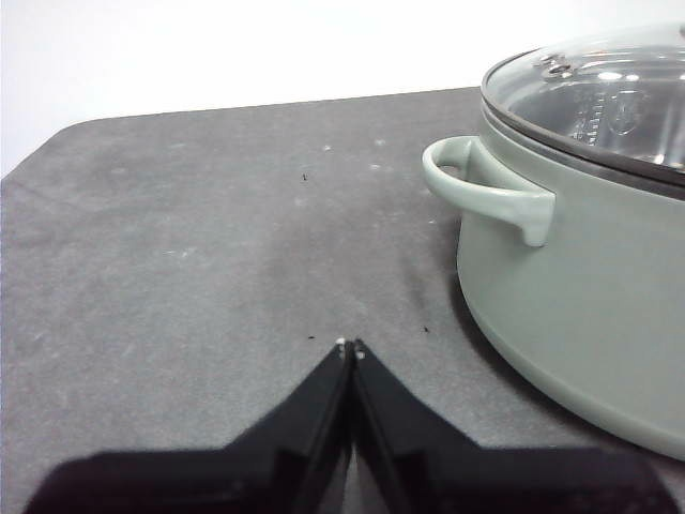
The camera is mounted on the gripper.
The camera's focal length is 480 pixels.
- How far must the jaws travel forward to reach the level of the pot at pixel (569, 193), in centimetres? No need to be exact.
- 7 centimetres
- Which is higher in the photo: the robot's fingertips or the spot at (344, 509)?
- the robot's fingertips
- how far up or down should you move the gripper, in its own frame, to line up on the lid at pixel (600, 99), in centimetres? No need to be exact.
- 6 centimetres up
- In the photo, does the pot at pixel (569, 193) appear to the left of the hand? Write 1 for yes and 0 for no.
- 0
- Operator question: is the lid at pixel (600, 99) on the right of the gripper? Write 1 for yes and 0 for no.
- 1
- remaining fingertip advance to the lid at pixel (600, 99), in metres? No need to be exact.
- 0.21 metres
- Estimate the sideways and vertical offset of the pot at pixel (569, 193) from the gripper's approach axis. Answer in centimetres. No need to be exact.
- 8 centimetres right; 3 centimetres up
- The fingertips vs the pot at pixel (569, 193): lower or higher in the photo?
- lower
